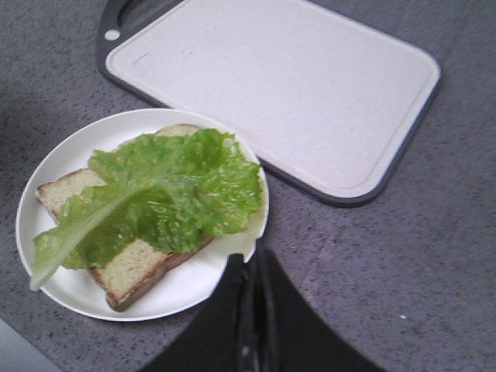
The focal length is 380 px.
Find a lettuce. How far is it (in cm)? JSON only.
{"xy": [173, 190], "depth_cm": 26.0}
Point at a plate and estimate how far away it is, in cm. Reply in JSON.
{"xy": [190, 283], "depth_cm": 27.0}
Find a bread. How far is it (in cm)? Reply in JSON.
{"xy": [135, 270], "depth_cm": 25.3}
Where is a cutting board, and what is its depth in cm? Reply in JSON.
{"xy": [326, 94], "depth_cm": 39.4}
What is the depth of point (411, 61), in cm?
43.6
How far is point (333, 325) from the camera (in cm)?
26.6
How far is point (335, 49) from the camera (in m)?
0.44
